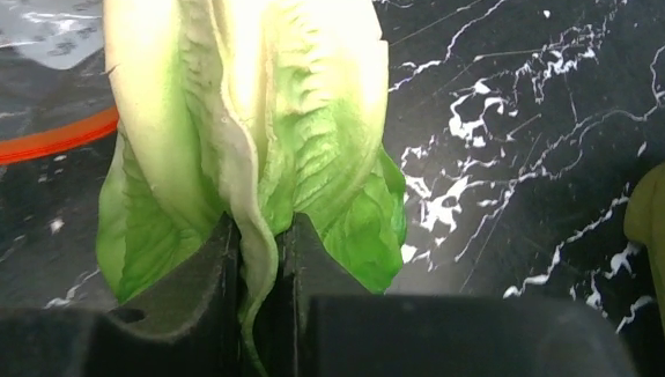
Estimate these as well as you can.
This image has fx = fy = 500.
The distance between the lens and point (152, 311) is 0.075m.
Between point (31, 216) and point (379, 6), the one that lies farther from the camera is point (379, 6).
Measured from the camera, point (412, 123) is 0.291m away.
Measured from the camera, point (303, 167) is 0.135m away.
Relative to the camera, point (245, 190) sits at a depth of 0.115m.
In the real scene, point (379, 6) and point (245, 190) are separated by 0.222m, point to point.
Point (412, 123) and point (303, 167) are 0.168m apart.
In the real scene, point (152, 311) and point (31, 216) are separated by 0.204m, point to point.
